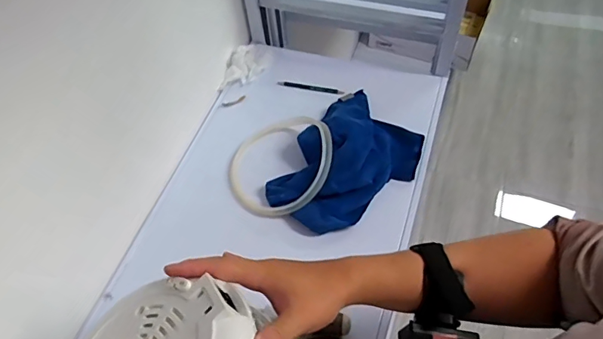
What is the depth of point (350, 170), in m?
0.729
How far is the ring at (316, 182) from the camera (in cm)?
78.0
